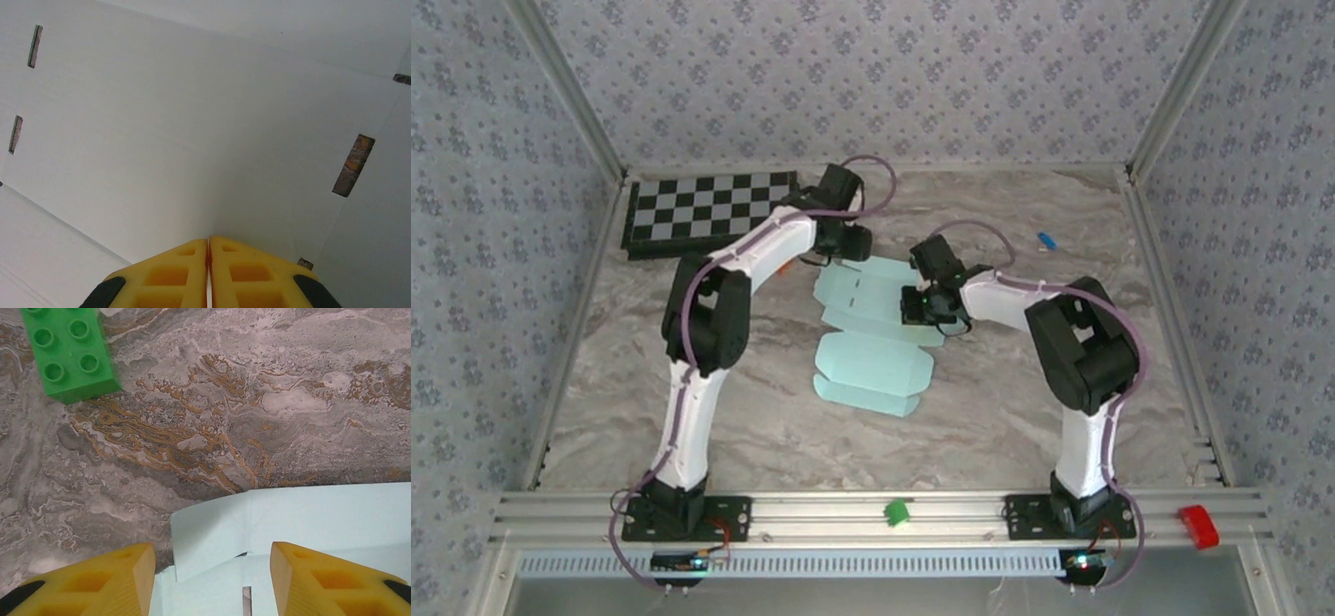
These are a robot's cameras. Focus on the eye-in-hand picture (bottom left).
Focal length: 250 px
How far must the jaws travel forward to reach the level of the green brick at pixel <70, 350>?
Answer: 58mm ahead.
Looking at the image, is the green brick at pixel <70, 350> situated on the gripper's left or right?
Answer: Confirmed: left.
